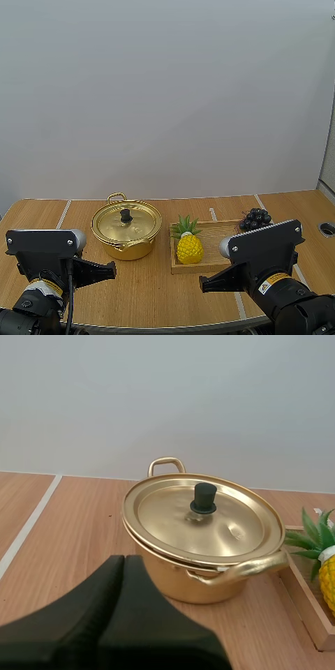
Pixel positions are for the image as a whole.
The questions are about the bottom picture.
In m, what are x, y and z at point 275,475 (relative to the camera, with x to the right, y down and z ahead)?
(0.198, -0.049, 0.504)

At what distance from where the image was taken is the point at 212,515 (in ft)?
0.913

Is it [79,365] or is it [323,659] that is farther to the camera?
[79,365]

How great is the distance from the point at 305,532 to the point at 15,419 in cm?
45.2

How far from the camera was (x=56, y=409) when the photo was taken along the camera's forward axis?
1.374ft

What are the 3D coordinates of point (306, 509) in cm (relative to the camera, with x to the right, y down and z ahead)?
(23.6, 1.1, 46.8)

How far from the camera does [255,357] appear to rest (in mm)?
394

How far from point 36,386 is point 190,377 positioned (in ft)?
0.763

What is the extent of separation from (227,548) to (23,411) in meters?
0.379

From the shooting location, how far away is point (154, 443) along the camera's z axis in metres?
0.459

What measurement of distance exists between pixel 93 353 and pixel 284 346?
10.69 inches

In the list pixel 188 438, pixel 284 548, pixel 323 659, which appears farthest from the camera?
pixel 188 438

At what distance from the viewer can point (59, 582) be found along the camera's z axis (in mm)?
280

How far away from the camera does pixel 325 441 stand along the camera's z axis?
1.545ft

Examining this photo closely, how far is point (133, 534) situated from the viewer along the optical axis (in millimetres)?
251

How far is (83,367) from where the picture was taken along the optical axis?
38.8cm

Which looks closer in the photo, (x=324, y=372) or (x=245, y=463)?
(x=324, y=372)
